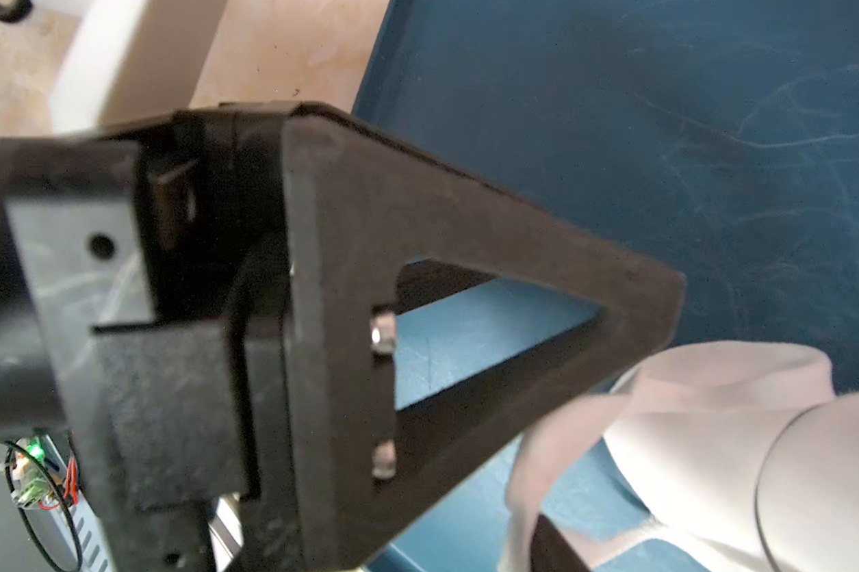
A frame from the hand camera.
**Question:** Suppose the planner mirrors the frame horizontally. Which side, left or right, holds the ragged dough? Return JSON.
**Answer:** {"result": "left"}

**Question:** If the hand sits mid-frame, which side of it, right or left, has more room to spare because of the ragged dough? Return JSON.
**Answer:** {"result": "left"}

